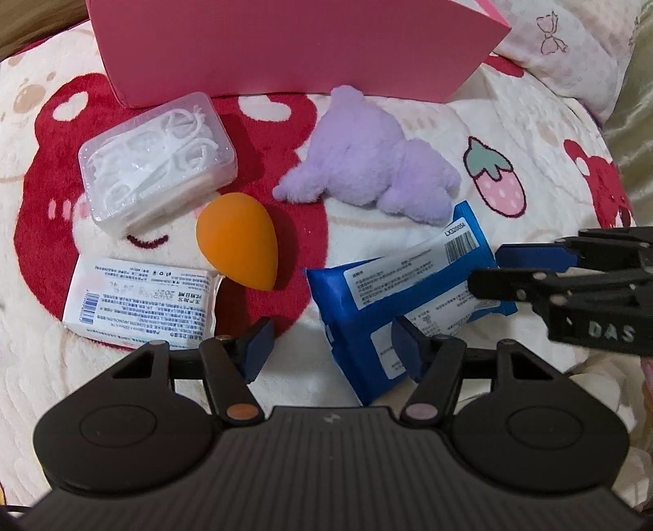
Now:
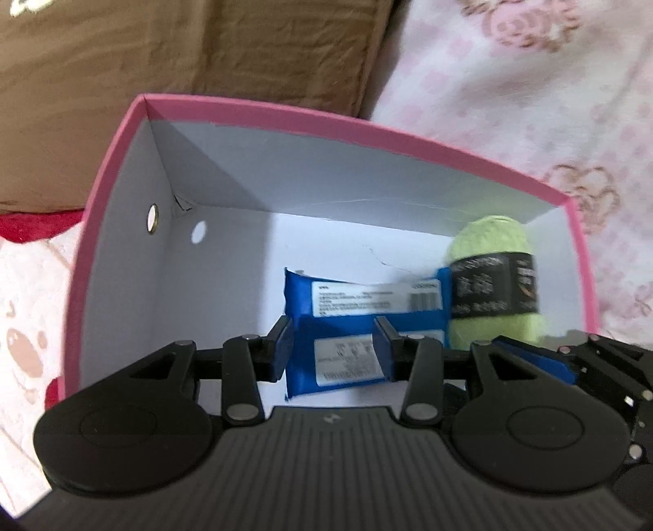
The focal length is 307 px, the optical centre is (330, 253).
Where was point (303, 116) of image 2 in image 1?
out of view
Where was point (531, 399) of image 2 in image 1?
on the gripper
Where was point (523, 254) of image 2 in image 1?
out of view
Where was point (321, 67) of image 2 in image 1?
out of view
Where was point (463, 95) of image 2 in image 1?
out of view
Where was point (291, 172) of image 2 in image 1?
out of view
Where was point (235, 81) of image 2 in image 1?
out of view
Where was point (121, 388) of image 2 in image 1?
on the gripper
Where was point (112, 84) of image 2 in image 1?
out of view
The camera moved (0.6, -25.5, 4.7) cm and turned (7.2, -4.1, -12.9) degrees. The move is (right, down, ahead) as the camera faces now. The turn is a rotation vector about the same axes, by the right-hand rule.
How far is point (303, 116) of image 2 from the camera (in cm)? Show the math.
Same point in image 1: out of view, so can't triangulate
Estimated depth ≈ 12.1 cm
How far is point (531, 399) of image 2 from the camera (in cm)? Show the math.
Same point in image 1: it moves with the camera, so can't triangulate
Estimated depth ≈ 5.5 cm
